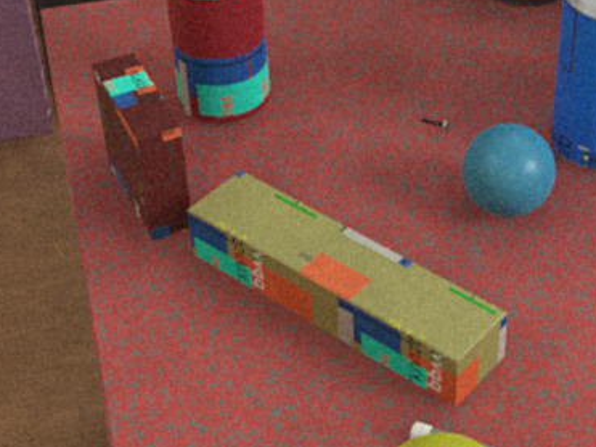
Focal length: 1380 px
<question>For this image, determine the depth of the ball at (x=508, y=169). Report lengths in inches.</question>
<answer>Approx. 31.8 in</answer>
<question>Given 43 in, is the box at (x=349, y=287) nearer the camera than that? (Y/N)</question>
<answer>Y</answer>
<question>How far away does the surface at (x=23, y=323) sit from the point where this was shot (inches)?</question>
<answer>Approx. 76.4 in</answer>
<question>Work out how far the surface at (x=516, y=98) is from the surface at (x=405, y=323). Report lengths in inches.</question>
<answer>Approx. 10.4 in</answer>
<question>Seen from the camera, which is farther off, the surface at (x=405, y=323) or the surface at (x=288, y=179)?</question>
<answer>The surface at (x=288, y=179)</answer>
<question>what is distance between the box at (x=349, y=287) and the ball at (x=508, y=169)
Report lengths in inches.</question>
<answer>Approx. 5.0 in</answer>
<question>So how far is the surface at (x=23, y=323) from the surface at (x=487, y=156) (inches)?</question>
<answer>Approx. 48.8 in</answer>
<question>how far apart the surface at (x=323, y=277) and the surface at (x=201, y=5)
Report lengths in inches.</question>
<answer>Approx. 8.0 in</answer>
